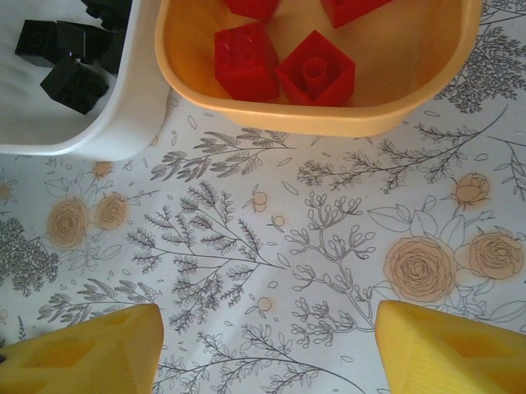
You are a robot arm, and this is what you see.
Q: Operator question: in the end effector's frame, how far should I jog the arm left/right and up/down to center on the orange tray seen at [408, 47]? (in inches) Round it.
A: right: 4 inches and up: 3 inches
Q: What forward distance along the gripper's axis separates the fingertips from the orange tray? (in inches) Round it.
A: about 6 inches
